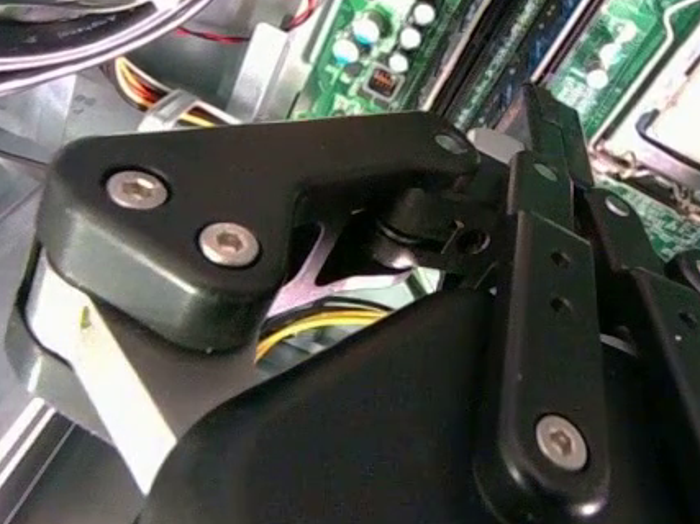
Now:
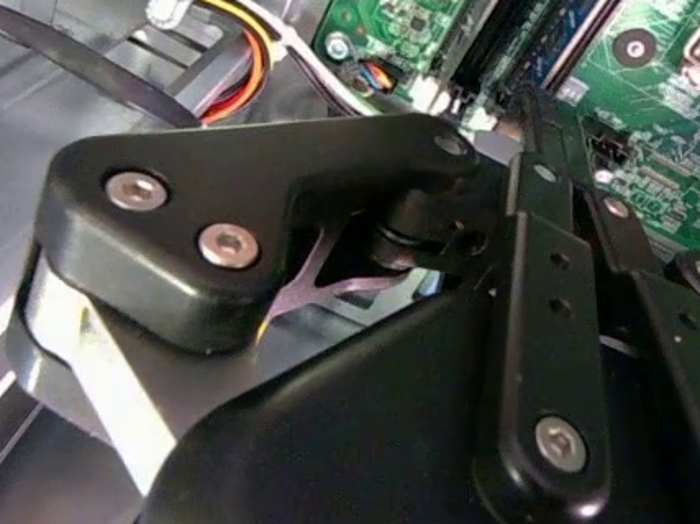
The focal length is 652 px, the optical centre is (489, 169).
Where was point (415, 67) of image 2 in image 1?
hidden
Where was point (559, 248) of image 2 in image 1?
on the gripper
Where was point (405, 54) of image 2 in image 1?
hidden
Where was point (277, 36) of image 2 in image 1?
hidden
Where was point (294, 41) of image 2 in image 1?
hidden
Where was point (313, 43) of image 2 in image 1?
hidden
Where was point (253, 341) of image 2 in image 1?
on the gripper
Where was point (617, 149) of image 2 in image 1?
hidden
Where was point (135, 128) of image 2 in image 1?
hidden
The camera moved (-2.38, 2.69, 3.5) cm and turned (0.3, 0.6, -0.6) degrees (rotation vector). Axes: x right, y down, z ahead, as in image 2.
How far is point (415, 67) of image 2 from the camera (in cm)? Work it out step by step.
Same point in image 1: hidden, so can't triangulate
Depth by eye ≈ 19.2 cm
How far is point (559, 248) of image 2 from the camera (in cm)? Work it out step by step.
Same point in image 1: it moves with the camera, so can't triangulate
Depth by eye ≈ 9.8 cm
